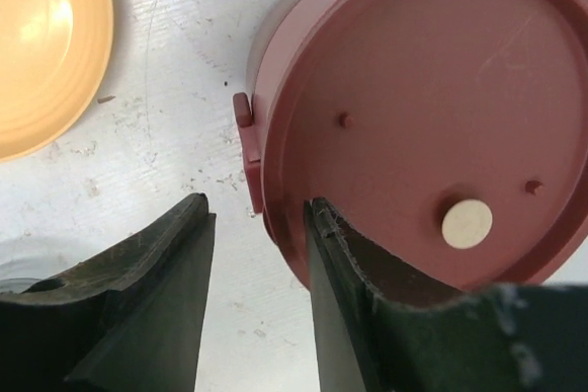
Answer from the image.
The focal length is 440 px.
- To keep a napkin apart from the small pale round button at (468, 219), which side of the photo, left or right, should it be placed on?
- Left
- Which half of the photo could be discarded by mistake without losing the small pale round button at (468, 219), right or left?
- Left
- Which side of centre, left or right, is the only one the part of the maroon container at (447, 92) is absent from?
- Left
